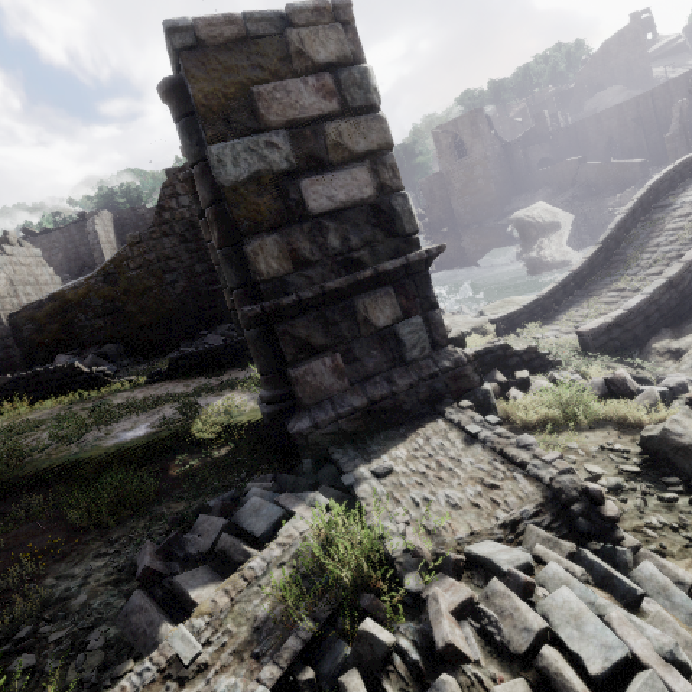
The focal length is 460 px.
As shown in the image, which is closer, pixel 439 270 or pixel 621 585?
pixel 621 585

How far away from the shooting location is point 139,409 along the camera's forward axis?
9.04 m

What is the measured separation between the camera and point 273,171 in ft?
20.0

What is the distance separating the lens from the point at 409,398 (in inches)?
274

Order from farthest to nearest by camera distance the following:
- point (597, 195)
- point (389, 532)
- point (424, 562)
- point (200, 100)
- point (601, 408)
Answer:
point (597, 195), point (601, 408), point (200, 100), point (389, 532), point (424, 562)

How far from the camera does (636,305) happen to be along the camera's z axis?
420 inches

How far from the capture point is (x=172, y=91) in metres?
6.31

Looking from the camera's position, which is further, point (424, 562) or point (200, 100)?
point (200, 100)

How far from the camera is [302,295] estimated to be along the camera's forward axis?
631cm

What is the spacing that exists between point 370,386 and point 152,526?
3.27 metres

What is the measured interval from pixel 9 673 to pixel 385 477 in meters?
3.62

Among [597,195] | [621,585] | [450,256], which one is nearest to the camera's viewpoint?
[621,585]

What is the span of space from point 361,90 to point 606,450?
19.2 feet

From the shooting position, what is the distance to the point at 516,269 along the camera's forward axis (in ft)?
104

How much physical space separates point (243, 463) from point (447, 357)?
3489 mm

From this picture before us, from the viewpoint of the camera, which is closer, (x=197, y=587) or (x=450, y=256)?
(x=197, y=587)

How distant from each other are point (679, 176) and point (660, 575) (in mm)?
16772

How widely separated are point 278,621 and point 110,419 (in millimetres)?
6382

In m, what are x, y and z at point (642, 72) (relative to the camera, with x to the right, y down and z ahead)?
(47.46, -43.74, 67.42)

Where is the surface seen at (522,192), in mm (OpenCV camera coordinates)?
(19667, -17133, 48936)

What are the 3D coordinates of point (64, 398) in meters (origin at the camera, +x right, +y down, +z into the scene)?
(-6.82, 1.19, 11.85)

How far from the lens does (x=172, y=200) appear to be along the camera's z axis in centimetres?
1636

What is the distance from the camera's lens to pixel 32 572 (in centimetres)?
550
